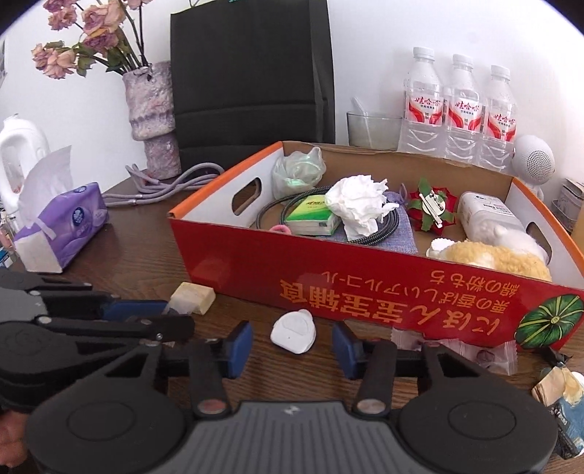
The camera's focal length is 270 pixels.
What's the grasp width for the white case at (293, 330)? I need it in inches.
Probably around 1.1 inches.
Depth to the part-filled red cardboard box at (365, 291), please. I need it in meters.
I'd estimate 0.160 meters.
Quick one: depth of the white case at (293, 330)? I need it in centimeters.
The depth is 17.2 centimeters.
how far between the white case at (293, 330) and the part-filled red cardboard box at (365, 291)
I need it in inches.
2.0 inches or so.
